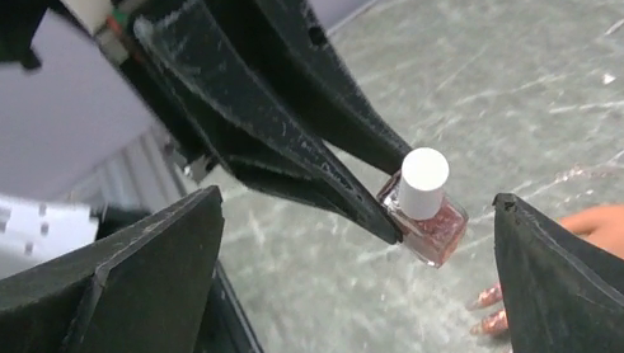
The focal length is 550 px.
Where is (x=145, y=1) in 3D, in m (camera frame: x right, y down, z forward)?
(-0.052, -0.056, 0.178)

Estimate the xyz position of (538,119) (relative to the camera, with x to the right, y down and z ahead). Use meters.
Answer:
(0.231, -0.057, 0.537)

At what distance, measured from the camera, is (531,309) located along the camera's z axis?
0.106 m

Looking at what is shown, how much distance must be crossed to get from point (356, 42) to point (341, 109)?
0.531 m

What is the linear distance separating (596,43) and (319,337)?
0.418m

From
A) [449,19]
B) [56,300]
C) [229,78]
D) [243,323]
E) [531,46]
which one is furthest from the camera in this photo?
[449,19]

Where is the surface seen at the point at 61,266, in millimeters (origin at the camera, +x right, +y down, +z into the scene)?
(-42, 15, 100)

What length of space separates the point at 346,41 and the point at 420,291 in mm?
374

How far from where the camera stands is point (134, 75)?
20.2cm

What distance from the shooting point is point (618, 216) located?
407 millimetres

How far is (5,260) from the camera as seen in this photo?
440 mm

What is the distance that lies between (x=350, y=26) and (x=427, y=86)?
18.2cm

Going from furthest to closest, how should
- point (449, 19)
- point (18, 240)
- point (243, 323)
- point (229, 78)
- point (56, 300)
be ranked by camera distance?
point (449, 19) → point (243, 323) → point (18, 240) → point (229, 78) → point (56, 300)

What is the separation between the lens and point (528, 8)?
0.628 metres

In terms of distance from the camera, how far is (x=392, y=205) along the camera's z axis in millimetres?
214

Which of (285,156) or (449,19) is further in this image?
(449,19)

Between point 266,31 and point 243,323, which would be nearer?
point 266,31

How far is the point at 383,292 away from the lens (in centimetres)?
51.0

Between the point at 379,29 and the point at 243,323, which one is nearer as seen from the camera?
the point at 243,323

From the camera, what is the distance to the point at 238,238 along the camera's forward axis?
62.2 cm

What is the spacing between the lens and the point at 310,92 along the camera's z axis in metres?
0.217

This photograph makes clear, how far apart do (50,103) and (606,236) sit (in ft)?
2.121

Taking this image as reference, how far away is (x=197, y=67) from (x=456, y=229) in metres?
0.114
